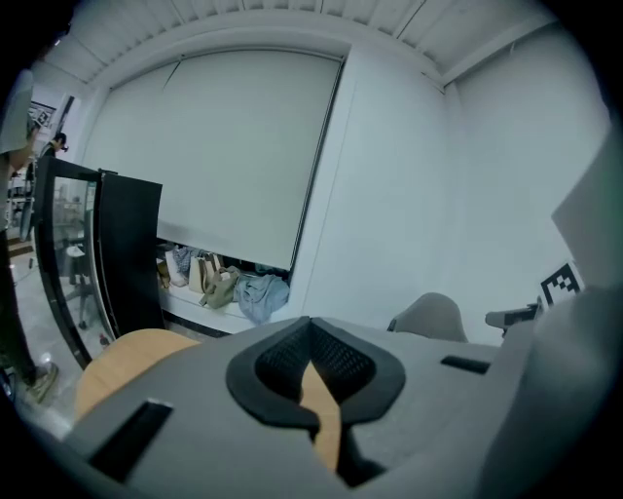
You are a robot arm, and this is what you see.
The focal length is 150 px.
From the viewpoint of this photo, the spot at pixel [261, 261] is 1045 mm away.
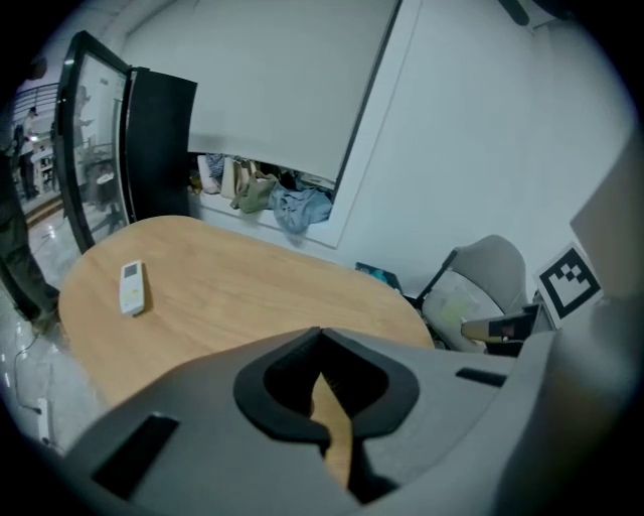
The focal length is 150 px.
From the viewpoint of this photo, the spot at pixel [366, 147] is 621 mm away.
